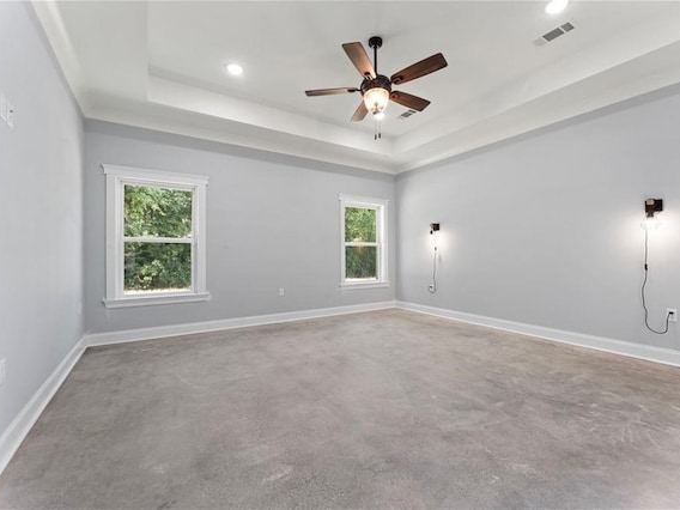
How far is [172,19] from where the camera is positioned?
3.07 m

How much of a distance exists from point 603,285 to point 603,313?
325 mm

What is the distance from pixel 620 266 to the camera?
3645 mm

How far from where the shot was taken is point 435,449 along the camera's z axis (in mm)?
1892

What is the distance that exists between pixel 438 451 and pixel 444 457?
0.06 m

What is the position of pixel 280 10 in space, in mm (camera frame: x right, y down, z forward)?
(-513, -2150, 2922)

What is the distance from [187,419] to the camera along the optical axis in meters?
2.31

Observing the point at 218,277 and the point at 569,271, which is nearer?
the point at 569,271

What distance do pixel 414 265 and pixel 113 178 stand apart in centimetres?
506

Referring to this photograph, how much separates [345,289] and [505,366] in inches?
137

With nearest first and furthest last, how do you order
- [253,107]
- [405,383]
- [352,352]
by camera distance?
[405,383] → [352,352] → [253,107]

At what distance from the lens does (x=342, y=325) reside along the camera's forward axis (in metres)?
5.28

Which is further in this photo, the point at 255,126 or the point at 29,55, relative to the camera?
the point at 255,126

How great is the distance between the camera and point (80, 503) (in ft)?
5.08

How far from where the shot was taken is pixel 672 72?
10.5ft

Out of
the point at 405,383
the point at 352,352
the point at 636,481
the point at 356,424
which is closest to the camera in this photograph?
the point at 636,481

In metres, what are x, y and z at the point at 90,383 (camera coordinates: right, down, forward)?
(-2.18, 1.13, 2.99)

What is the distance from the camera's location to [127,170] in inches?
176

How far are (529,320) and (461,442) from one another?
10.6ft

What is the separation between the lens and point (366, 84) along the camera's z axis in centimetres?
312

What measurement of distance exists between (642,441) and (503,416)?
30.2 inches

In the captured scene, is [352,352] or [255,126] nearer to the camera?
[352,352]

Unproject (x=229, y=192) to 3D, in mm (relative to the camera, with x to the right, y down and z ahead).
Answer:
(-1702, -975, 5189)
